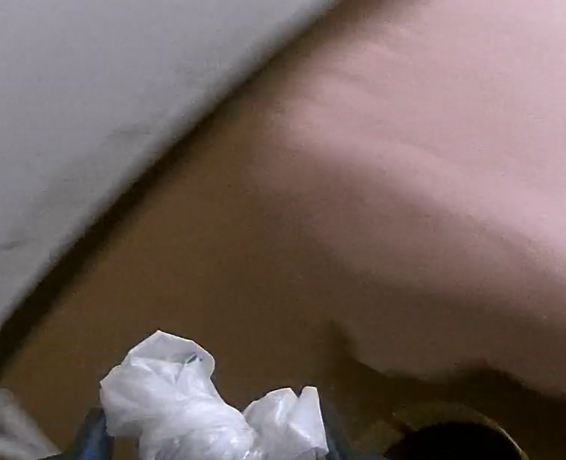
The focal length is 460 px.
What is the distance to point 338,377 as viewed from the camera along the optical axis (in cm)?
77.8

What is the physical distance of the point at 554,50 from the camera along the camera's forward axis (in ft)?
2.148

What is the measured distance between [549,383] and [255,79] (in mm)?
1221

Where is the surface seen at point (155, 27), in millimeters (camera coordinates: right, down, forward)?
(-286, -502, 1004)

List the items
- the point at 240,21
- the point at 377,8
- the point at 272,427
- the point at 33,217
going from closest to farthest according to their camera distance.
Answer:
the point at 272,427 < the point at 33,217 < the point at 240,21 < the point at 377,8

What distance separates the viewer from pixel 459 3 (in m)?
0.764

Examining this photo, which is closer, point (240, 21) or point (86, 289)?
point (86, 289)

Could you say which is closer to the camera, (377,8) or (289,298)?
(289,298)

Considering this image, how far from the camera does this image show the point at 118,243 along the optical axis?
1.056 meters

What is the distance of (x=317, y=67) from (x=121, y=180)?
0.631m

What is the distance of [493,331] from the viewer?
442 mm

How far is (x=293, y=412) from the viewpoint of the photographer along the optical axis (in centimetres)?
10.0

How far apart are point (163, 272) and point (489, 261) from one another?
736 mm

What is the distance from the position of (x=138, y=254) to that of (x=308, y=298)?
0.535 m

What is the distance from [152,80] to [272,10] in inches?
21.24

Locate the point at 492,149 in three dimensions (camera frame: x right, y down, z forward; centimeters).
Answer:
(25.4, -10.4, 50.5)

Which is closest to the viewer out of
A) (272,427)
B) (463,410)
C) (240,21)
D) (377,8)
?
(272,427)

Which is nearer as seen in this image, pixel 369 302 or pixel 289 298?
pixel 369 302

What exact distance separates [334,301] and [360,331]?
0.169ft

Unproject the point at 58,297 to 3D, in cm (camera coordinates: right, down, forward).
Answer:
(-52.7, 14.9, 97.4)

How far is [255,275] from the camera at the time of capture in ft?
3.089

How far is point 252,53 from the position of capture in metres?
1.348

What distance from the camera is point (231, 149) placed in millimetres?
1217
